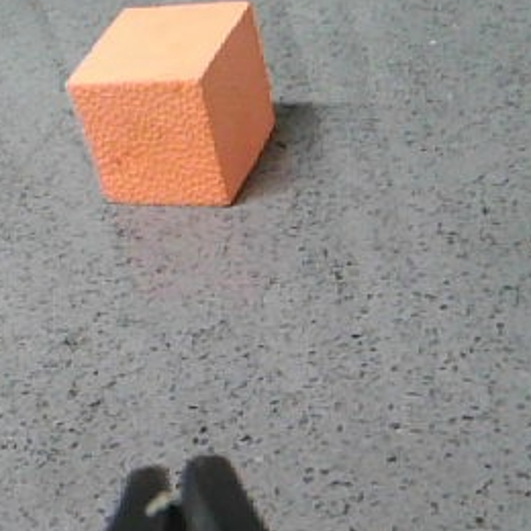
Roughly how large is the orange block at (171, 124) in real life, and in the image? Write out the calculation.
True size: about 8.2 cm
Opposite edges: (164, 7), (177, 203)
Size in pixels = sqrt((177 - 164)^2 + (203 - 7)^2) = 196 px
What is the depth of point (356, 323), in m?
0.337
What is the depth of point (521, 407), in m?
0.294
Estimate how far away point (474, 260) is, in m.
0.347
